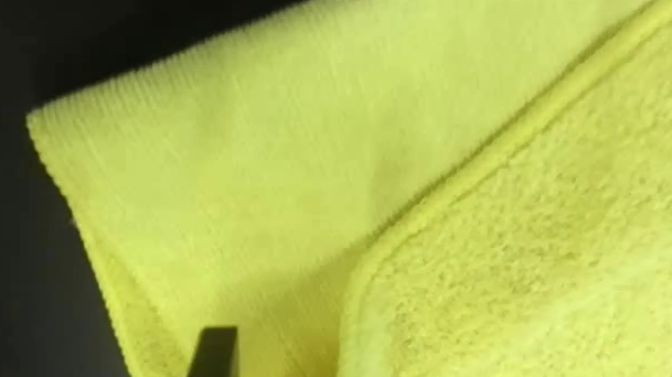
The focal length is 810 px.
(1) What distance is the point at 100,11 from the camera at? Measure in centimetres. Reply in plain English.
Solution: Roughly 19.3 cm.
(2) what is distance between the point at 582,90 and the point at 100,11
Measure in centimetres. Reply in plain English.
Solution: 12.1 cm or so.
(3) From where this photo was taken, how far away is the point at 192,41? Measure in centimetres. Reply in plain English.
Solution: I'd say 20.0 cm.
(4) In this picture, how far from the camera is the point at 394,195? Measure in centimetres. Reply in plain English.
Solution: Around 21.6 cm.
